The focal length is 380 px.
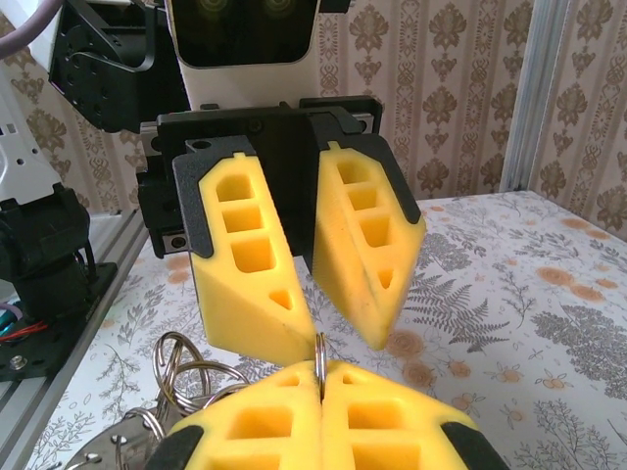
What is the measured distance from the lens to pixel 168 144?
131 millimetres

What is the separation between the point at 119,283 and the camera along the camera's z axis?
0.504 metres

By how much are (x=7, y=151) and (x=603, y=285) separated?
64.8 centimetres

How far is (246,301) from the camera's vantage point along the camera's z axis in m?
0.094

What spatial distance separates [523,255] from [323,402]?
53.8 centimetres

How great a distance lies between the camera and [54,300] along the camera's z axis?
0.404m

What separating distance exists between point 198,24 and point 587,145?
725 mm

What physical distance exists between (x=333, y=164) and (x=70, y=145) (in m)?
0.698

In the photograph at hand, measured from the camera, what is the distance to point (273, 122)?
0.459ft

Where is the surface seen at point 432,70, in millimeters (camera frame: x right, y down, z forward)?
(213, -300, 697)

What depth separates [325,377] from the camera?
0.263 ft

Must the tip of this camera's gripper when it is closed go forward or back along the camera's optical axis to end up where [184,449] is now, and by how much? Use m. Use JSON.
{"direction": "back", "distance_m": 0.036}

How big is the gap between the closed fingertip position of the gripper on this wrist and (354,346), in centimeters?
30.2

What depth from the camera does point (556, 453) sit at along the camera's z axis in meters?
0.276

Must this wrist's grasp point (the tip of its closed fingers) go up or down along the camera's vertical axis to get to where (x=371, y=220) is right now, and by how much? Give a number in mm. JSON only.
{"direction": "up", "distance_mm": 40}

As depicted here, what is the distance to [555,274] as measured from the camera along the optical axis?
1.572 ft

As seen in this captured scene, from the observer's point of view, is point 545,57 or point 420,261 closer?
point 420,261

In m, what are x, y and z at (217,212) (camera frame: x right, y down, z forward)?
(-0.028, -0.006, 0.107)

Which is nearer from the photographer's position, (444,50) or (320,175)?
(320,175)

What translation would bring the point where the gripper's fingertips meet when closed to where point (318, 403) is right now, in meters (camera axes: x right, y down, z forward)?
(-0.001, -0.004, -0.023)

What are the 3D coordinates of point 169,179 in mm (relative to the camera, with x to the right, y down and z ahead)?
(-54, -20, 141)

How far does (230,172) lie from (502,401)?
0.314 metres

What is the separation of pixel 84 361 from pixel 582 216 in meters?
0.769

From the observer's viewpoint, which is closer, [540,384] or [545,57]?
[540,384]

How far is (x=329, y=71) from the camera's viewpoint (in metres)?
0.673

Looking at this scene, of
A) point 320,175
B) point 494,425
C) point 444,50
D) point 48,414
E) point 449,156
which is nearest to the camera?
point 320,175

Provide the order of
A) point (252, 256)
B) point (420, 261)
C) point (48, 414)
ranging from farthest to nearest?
point (420, 261)
point (48, 414)
point (252, 256)
